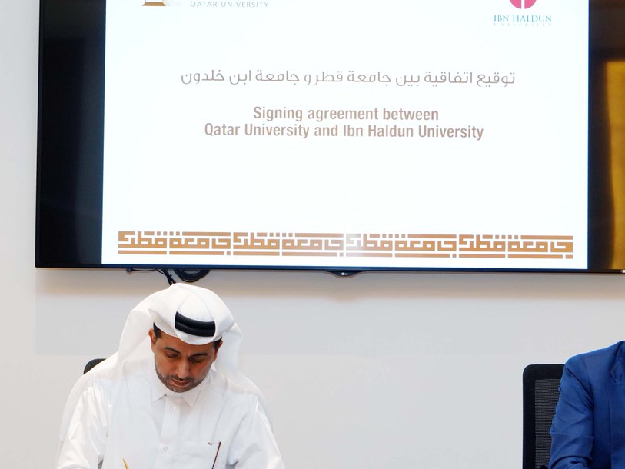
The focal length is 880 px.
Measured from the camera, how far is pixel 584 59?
3.83 metres

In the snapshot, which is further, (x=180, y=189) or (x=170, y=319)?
(x=180, y=189)

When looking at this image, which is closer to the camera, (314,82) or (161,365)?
(161,365)

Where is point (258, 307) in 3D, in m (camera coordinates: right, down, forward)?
(-0.24, 0.33, 3.92)

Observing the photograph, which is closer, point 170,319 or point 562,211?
point 170,319

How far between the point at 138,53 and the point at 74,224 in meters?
0.79

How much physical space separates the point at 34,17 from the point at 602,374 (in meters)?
2.85

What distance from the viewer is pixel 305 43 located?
153 inches

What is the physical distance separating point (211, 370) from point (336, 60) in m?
1.62

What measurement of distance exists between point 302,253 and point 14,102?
4.78ft

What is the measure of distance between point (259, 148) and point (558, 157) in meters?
1.30

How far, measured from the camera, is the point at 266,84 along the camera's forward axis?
12.7ft

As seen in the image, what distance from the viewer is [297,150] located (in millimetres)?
3858

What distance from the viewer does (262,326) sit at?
392 centimetres

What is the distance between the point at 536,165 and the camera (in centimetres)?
382

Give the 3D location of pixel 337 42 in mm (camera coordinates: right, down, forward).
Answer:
(112, -839, 3874)

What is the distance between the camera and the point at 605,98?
3809mm

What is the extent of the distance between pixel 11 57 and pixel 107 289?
1121 mm

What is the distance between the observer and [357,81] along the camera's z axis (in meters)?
3.88

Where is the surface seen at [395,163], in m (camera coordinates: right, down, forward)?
(0.36, -0.31, 3.84)

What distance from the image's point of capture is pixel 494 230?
3.81m
